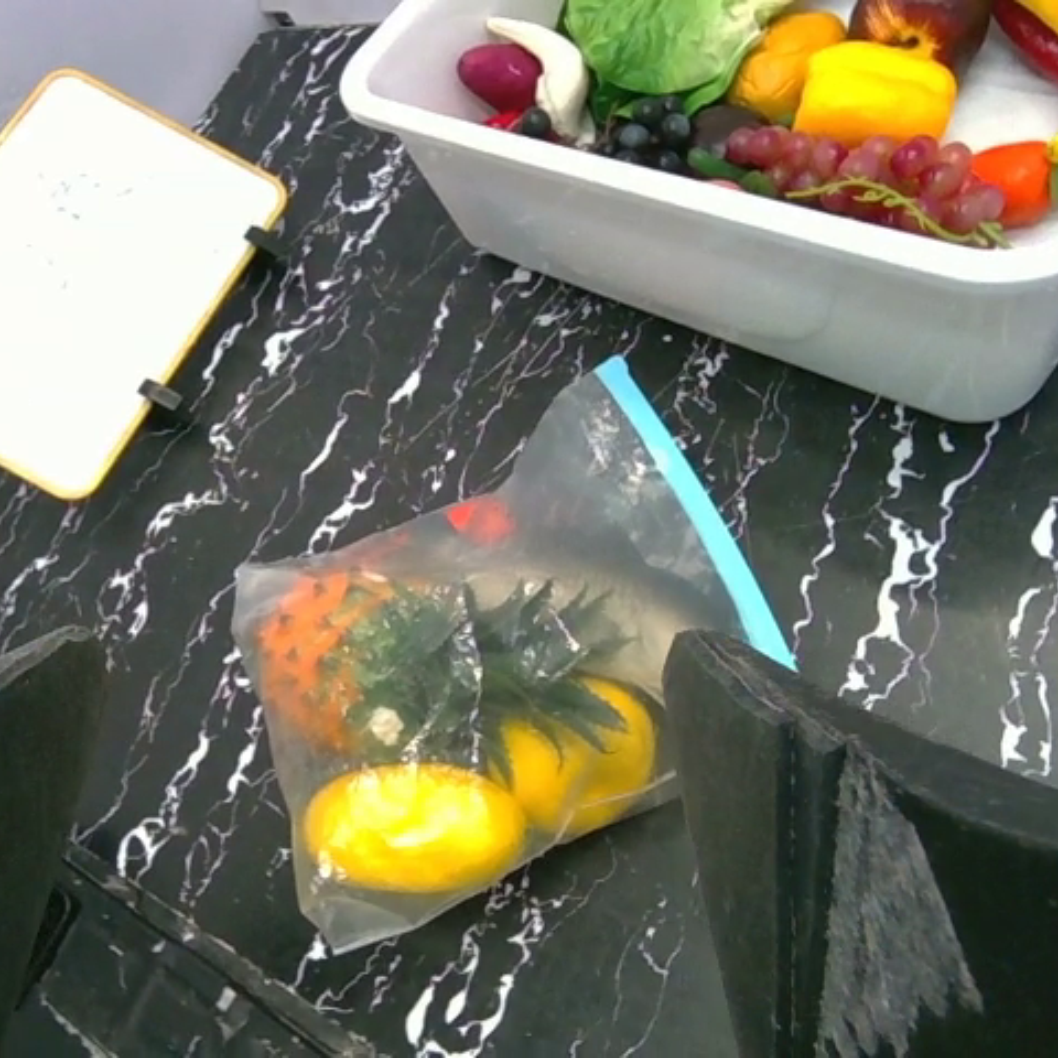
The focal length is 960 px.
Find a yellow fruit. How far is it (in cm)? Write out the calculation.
Position in the image: (411, 825)
Opposite edges: (414, 765), (414, 891)
Span in pixels = 891 - 765 = 126 px
True span ≈ 5.1 cm
Distance from the camera = focal length × true span / span in pixels = 960 × 5.1 / 126 = 38.9 cm
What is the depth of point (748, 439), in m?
0.51
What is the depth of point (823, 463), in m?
0.49
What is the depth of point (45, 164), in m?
0.71
